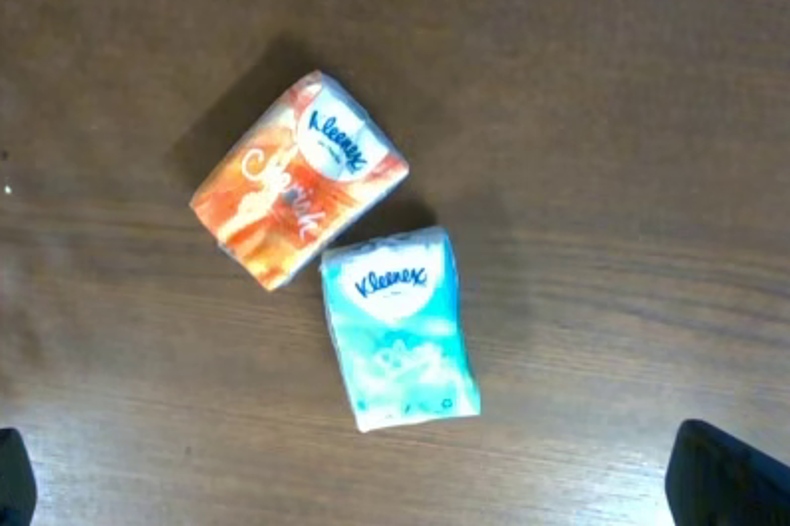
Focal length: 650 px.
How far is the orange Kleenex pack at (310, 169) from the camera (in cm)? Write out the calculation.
Real size ≈ 7.7 cm
Edges: (228, 251), (366, 114)
Size in the image = √((366 - 228)² + (251 - 114)²) = 194 px
Depth = focal length · real size / size in the image = 650 · 7.7 / 194 = 25.8 cm
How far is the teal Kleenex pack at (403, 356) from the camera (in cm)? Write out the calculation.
Real size ≈ 7.6 cm
Edges: (382, 238), (415, 422)
Size in the image = √((415 - 382)² + (422 - 238)²) = 187 px
Depth = focal length · real size / size in the image = 650 · 7.6 / 187 = 26.4 cm
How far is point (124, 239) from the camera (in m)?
0.29
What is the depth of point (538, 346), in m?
0.28
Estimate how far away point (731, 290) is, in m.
0.27
